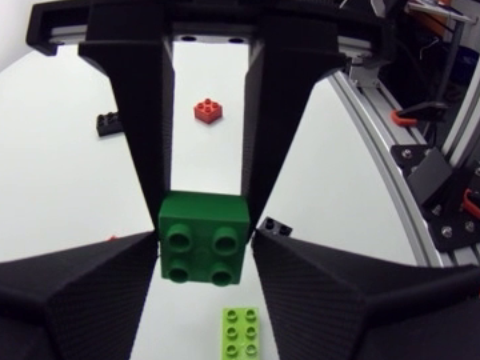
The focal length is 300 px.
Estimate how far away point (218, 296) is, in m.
0.27
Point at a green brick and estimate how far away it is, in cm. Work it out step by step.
Position in the image: (203, 236)
Opposite edges: (159, 235), (247, 241)
Apparent size = √((247 − 159)² + (241 − 235)²) = 88 px
Real size ≈ 3.1 cm
Distance = focal length × real size / apparent size = 300 × 3.1 / 88 = 10.6 cm
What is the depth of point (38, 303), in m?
0.04
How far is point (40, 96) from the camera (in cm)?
58.0
